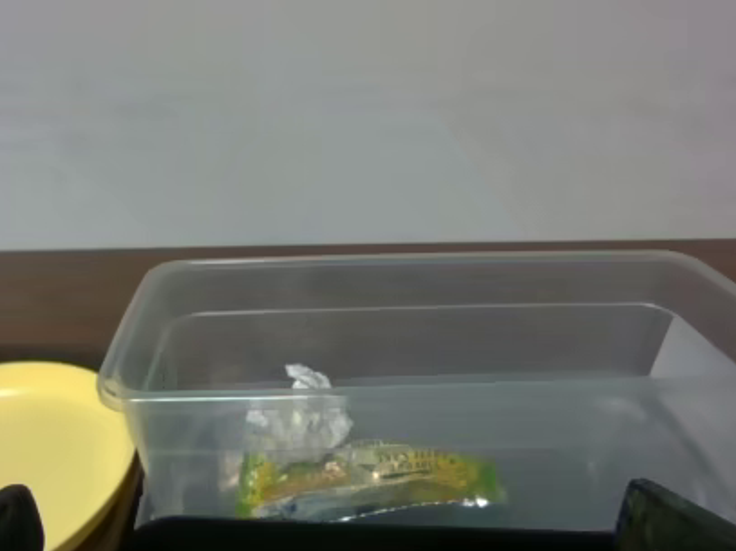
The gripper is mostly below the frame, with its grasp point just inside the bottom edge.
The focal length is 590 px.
lateral correction for the yellow plate seen at (2,425):
20.0 cm to the left
the yellow plate seen at (2,425) distance along gripper axis:
23.5 cm
